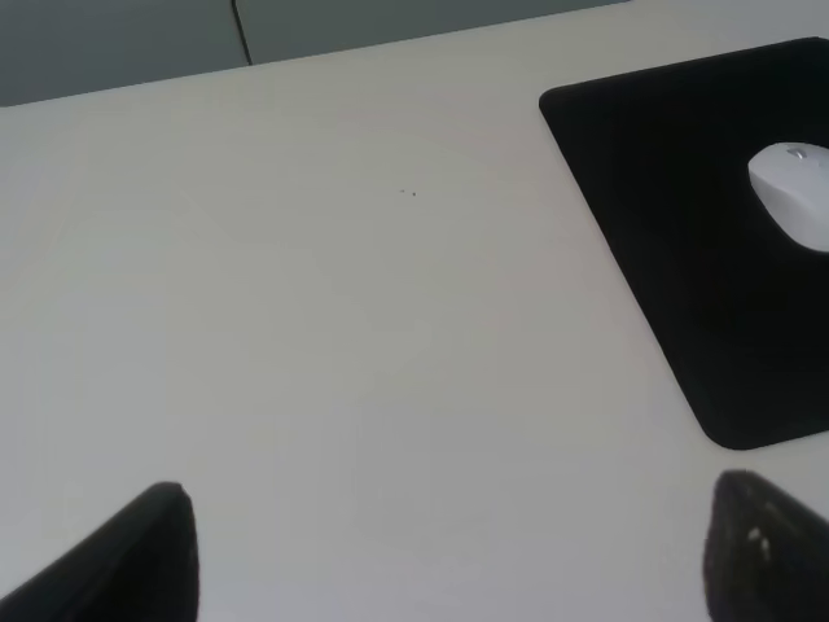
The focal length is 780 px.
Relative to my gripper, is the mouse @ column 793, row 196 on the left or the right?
The mouse @ column 793, row 196? right.

